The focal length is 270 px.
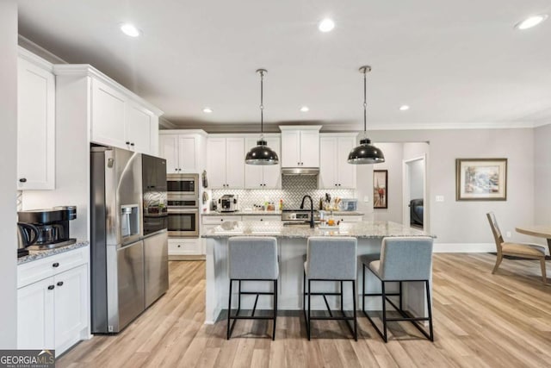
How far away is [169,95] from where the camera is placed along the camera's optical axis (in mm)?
3793

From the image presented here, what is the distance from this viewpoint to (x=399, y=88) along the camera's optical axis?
355 centimetres

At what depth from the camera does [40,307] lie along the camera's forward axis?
1.96m

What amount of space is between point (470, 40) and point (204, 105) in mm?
3442

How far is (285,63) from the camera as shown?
282cm

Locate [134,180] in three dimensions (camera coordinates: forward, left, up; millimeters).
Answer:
(2746, 1440, 35)

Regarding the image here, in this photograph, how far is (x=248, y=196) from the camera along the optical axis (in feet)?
18.6

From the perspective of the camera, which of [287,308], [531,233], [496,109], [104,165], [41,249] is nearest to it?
[41,249]

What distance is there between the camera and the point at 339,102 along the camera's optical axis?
13.7 feet

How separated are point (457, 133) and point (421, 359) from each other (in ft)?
16.2

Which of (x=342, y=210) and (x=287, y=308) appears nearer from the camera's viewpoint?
(x=287, y=308)

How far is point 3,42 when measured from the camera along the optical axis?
162cm

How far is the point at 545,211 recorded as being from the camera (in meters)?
5.19

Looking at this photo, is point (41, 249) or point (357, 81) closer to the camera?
point (41, 249)

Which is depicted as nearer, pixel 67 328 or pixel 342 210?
pixel 67 328

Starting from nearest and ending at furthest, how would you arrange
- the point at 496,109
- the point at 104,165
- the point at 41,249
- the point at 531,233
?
the point at 41,249, the point at 104,165, the point at 531,233, the point at 496,109

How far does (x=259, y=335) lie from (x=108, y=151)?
2.19m

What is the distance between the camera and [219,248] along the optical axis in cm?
287

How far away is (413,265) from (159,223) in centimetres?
277

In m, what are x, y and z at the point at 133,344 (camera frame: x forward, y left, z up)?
(2.38, 1.26, -1.42)

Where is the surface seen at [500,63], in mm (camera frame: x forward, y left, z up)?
(2842, -2384, 1276)

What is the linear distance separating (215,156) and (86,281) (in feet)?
11.1

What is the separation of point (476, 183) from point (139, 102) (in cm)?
626
